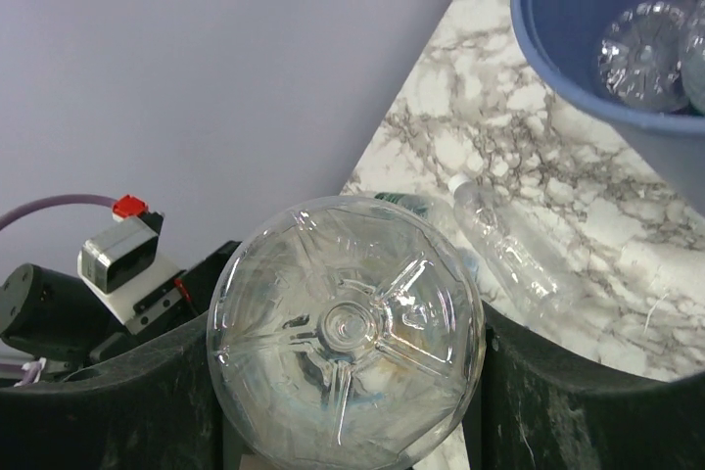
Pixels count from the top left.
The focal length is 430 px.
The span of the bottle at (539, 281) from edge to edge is 7 cm.
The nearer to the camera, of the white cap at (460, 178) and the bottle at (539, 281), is the bottle.
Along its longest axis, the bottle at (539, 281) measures 19 cm.
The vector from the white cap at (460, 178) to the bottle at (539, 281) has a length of 16 cm.
